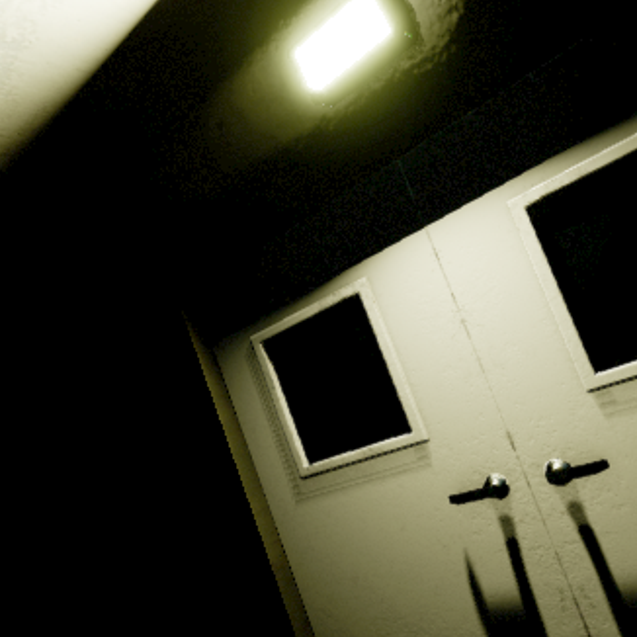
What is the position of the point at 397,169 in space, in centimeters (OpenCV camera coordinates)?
(35, -64, 268)

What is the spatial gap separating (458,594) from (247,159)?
7.38 feet

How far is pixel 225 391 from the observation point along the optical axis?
3.51 m

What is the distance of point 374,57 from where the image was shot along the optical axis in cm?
245

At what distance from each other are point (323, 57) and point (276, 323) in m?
1.31

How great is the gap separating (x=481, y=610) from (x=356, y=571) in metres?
0.67

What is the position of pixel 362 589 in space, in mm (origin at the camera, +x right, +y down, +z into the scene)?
(228, 1344, 3078)

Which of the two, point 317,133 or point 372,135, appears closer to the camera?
point 372,135

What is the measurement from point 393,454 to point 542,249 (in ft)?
3.80

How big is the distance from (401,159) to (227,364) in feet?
4.97

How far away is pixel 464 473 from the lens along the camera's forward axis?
8.70ft

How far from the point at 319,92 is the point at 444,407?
4.68 ft

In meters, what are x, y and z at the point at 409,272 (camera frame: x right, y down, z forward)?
(0.40, -0.20, 2.71)

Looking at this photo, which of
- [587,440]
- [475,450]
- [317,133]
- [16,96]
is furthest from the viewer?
[16,96]

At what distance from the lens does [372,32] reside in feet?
7.70

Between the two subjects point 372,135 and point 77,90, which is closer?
point 372,135

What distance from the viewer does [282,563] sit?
3354 millimetres

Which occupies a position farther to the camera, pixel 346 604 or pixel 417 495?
pixel 346 604

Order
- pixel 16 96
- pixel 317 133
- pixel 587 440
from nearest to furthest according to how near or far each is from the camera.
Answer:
pixel 587 440 → pixel 317 133 → pixel 16 96

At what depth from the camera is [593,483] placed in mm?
2309

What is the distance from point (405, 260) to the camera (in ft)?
8.90

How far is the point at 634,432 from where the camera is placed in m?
2.20

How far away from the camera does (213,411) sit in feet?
11.3
